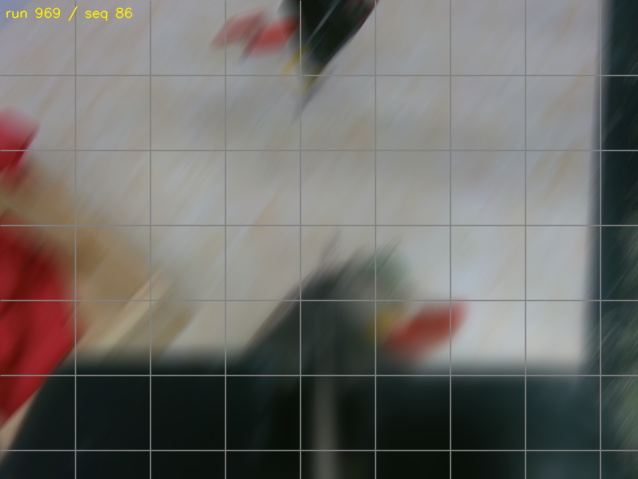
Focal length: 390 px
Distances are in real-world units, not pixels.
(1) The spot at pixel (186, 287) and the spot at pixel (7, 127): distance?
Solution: Around 18.5 cm
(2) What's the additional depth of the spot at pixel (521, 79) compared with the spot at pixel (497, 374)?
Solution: Around 34.8 cm
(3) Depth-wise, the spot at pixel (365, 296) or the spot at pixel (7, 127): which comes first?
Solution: The spot at pixel (365, 296)
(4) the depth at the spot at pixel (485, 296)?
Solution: Around 28.2 cm
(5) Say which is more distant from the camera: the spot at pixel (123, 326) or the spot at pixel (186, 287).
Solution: The spot at pixel (186, 287)
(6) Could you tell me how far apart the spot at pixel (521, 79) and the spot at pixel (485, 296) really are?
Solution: Around 23.6 cm
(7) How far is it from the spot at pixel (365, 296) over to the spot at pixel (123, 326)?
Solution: Around 16.8 cm
